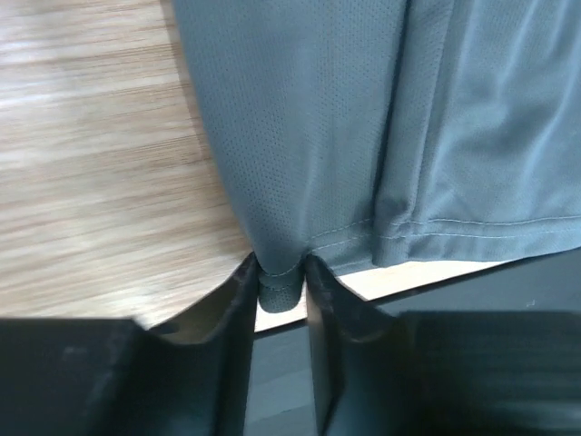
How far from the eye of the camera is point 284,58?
0.12 m

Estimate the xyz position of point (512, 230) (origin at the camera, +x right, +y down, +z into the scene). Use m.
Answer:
(0.112, 0.005, 0.180)

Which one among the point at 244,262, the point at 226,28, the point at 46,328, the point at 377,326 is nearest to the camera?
the point at 46,328

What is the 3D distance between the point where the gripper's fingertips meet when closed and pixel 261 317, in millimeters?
36

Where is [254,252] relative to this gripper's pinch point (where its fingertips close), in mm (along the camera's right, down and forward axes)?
(-12, -5, -4)

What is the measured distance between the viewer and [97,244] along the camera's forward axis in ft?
0.42

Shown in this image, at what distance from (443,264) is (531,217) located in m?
0.05

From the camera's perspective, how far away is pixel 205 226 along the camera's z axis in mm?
137

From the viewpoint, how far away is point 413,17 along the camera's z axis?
12.0 cm

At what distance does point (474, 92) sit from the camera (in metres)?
0.14

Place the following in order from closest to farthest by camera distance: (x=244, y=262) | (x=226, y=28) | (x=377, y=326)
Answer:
1. (x=377, y=326)
2. (x=226, y=28)
3. (x=244, y=262)

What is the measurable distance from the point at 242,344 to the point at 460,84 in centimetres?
12.3

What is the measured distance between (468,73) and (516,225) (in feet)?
0.29

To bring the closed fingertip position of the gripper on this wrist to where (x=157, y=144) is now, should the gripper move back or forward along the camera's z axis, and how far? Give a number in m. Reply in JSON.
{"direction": "back", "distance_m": 0.032}

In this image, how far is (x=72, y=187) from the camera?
4.60 inches

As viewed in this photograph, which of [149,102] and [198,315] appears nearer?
[198,315]

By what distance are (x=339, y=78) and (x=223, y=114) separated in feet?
0.14

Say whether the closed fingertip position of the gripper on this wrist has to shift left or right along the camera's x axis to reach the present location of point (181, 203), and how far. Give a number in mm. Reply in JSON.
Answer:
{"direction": "left", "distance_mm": 37}

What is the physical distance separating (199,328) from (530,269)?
0.21 m

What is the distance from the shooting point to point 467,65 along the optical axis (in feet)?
0.44

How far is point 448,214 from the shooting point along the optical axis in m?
0.16

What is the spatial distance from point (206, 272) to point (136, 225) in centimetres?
3.4

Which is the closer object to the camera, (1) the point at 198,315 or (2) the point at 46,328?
(2) the point at 46,328

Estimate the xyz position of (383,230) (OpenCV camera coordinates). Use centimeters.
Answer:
(4.0, 0.4, 15.6)

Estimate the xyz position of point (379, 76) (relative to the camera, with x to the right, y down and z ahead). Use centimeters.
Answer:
(3.2, -5.2, 12.9)

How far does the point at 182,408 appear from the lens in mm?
49

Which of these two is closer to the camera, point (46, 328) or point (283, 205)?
point (46, 328)
